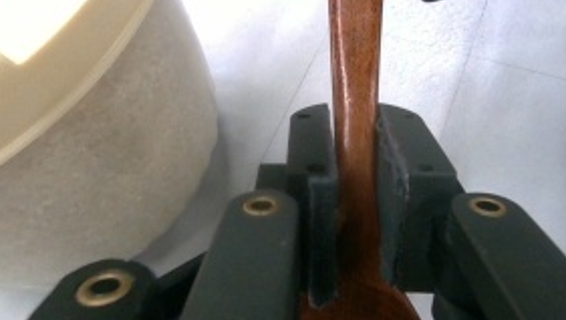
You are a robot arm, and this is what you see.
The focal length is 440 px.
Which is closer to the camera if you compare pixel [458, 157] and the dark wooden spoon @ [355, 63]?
dark wooden spoon @ [355, 63]
